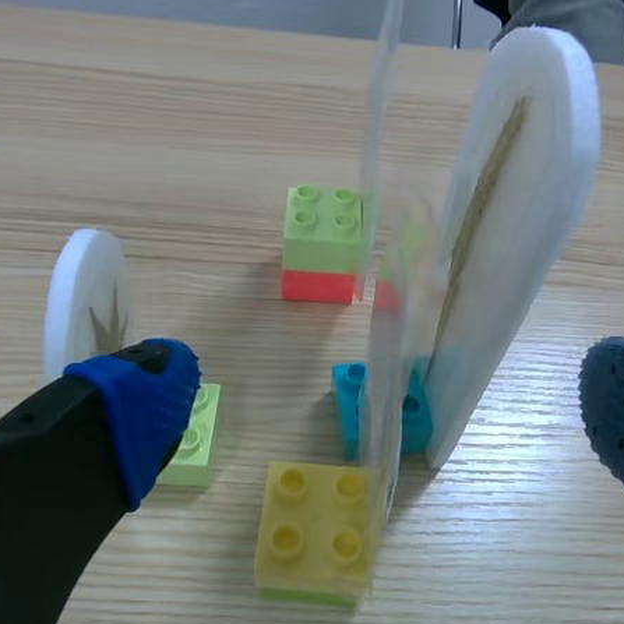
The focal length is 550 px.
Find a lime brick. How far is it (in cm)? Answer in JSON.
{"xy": [324, 228], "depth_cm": 22.4}
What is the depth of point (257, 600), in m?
0.177
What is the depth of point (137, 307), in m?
0.242
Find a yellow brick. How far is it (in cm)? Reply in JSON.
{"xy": [316, 549], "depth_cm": 16.1}
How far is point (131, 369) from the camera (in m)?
0.094
